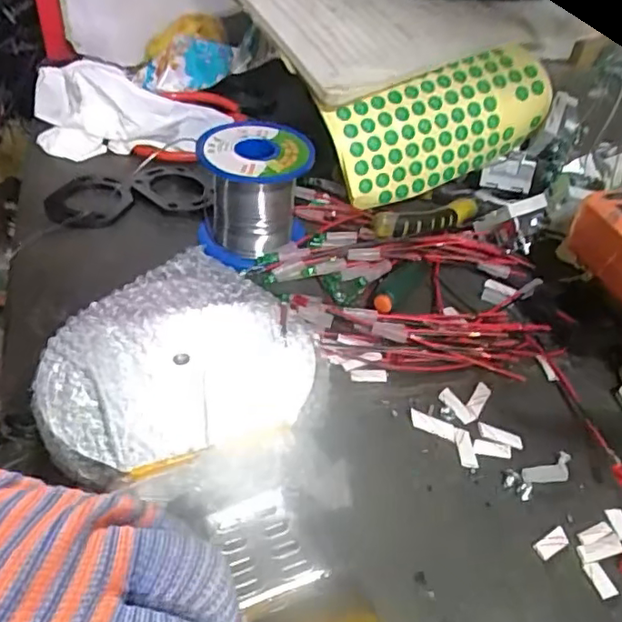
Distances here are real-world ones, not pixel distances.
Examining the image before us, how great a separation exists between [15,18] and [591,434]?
2.090ft

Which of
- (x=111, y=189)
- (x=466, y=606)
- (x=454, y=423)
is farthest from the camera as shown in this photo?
(x=111, y=189)

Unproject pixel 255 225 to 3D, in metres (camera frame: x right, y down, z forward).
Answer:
(-0.033, -0.050, 0.352)

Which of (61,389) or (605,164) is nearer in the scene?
(61,389)

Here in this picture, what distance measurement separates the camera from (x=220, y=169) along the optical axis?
12.82 inches

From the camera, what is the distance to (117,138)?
1.467 ft

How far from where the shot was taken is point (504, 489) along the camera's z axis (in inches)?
10.31

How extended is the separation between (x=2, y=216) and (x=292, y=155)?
133.2cm

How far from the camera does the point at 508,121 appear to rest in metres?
0.416

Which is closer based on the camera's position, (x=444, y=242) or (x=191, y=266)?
(x=191, y=266)

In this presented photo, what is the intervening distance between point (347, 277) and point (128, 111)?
0.711 feet

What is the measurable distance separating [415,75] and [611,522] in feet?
0.958

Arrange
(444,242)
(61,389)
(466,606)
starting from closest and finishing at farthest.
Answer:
(466,606) → (61,389) → (444,242)

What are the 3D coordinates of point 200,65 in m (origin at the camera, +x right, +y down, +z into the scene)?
(-0.094, -0.209, 0.515)

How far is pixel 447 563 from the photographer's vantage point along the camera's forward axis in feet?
0.770

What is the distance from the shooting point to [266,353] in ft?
0.883

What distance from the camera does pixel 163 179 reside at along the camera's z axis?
0.428 meters

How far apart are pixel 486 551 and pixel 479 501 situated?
2.2 cm

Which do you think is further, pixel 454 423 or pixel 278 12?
pixel 278 12

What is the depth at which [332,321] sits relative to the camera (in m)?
0.320

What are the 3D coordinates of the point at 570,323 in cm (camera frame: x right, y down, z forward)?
(14.5, 0.7, 33.9)

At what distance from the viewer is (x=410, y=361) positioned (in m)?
0.313

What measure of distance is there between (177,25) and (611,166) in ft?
1.278
